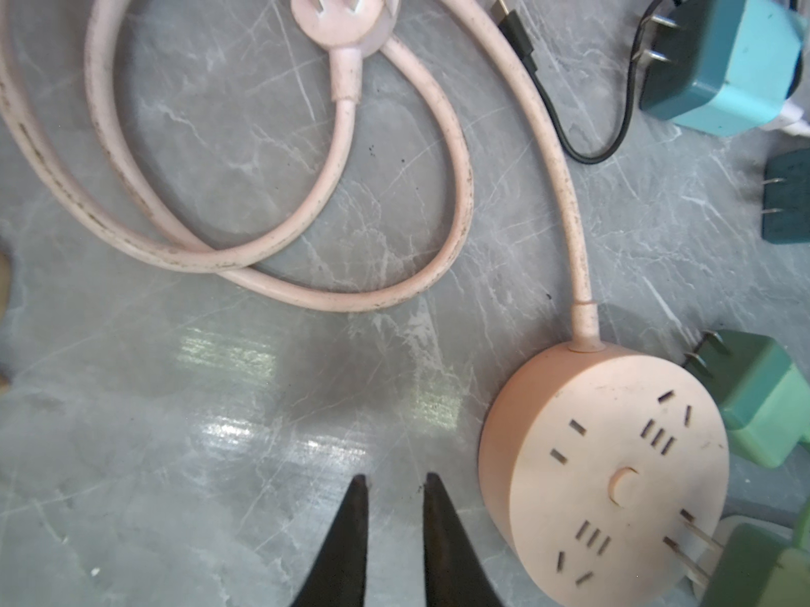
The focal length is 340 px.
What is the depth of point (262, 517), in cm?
14.1
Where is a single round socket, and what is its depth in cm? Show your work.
Pixel: (603, 475)
Opposite edges: (480, 444), (720, 515)
Size in the image = sqrt((720 - 480)^2 + (515 - 444)^2) = 250 px
Actual size: about 10.5 cm
Distance from the camera = focal length * actual size / size in the image = 340 * 10.5 / 250 = 14.3 cm
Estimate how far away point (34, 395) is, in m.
0.124
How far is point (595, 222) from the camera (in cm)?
15.6
